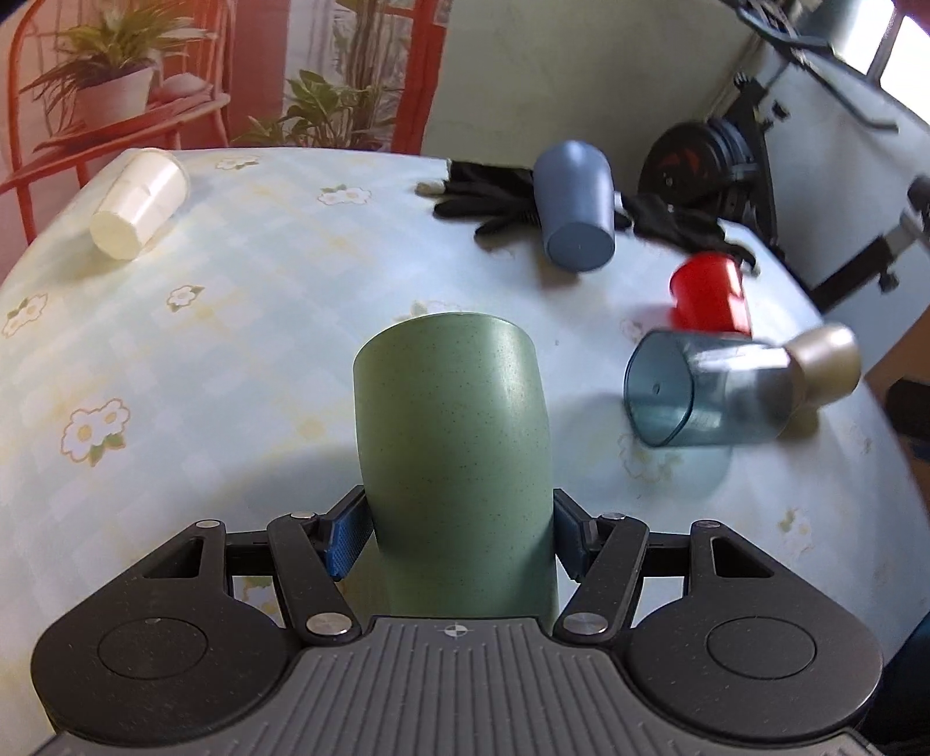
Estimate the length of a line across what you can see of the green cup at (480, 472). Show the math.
Physical size ≈ 5.5 cm
Edges: (362, 478), (551, 469)
Apparent size = √((551 − 362)² + (478 − 469)²) = 189 px
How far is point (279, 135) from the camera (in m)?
0.705
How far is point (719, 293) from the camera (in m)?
0.267
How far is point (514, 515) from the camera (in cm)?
11.0
